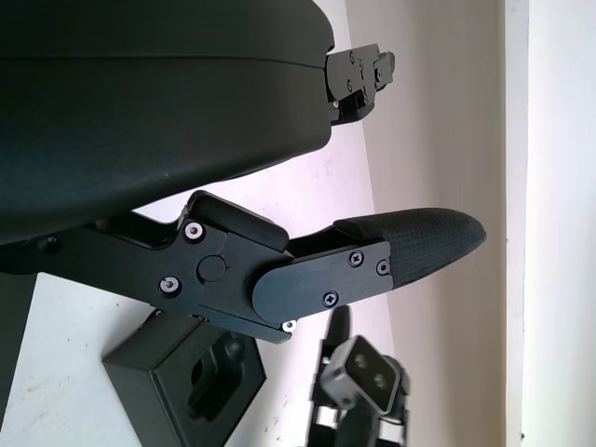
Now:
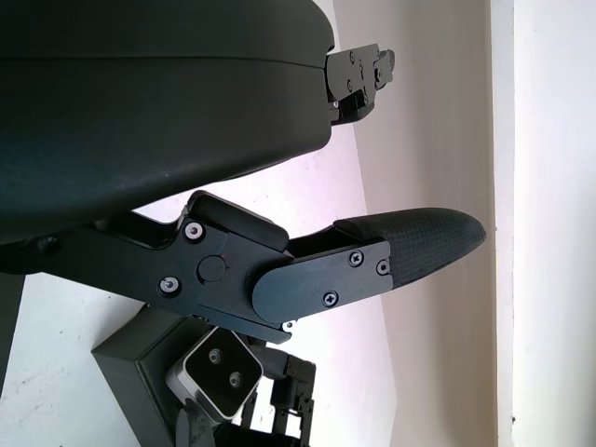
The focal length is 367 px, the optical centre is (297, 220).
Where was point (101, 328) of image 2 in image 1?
[109, 336]
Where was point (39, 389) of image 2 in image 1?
[45, 398]
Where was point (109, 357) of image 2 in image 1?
[120, 366]
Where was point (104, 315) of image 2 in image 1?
[113, 323]
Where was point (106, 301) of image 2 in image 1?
[114, 308]
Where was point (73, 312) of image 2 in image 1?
[81, 319]
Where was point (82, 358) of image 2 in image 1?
[89, 367]
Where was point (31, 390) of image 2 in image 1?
[37, 398]
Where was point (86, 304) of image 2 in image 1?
[94, 311]
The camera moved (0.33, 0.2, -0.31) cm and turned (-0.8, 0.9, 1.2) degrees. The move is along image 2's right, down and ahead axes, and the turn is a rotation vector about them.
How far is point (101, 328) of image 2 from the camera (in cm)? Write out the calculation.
Same point in image 1: (109, 336)
Lens distortion: small
Without the rotation = (109, 336) rotated by (0.8, -0.9, -1.2) degrees = (105, 335)
Disparity in y = 335 - 328 = 7 px, too small to triangulate
Depth ≈ 15.4 cm
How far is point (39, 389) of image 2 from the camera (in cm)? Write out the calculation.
Same point in image 1: (45, 398)
Lens distortion: small
Without the rotation = (45, 398) rotated by (0.8, -0.9, -1.2) degrees = (42, 399)
Disparity in y = 399 - 389 = 10 px
Pixels from centre = 399 - 220 = 179 px
Depth = (focal length · move down - pixels from centre · move ahead) / disparity = (367 · 0.2 - 179 · (-0.31)) / 10 = (73.4 - (-55.49)) / 10 = 128.89 / 10 = 12.9 cm
